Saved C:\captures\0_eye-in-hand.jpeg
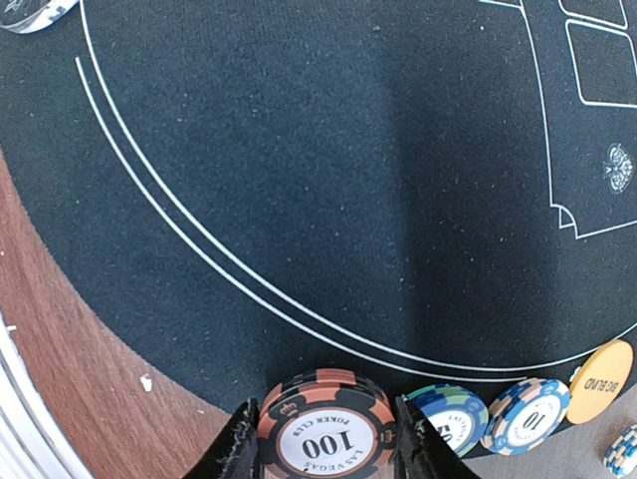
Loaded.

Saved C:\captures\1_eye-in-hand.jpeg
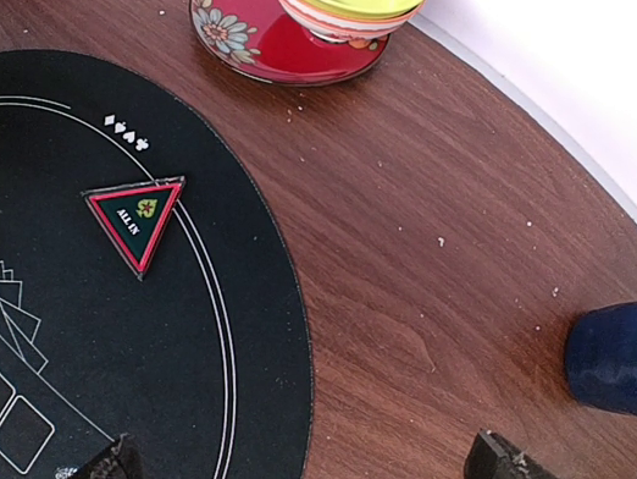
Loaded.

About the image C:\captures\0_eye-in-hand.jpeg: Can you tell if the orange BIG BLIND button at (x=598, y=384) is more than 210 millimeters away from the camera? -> no
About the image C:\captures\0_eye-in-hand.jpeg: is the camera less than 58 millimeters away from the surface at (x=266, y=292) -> no
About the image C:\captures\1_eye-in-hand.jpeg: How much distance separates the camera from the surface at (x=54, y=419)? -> 203 millimeters
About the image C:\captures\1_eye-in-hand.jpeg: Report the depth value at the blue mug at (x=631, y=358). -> 209 millimeters
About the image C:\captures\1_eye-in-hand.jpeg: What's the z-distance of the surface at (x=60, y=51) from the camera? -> 257 millimeters
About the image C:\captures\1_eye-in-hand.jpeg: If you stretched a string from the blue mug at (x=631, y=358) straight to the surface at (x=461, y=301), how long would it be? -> 128 millimeters
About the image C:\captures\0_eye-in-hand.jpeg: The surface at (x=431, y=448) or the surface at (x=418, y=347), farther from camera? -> the surface at (x=418, y=347)
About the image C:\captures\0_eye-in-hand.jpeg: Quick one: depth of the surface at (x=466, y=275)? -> 101 millimeters
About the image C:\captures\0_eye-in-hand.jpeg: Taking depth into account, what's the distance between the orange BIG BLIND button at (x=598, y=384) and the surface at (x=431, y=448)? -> 125 millimeters
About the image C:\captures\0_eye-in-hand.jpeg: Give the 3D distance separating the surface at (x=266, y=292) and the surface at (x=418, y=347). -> 53 millimeters
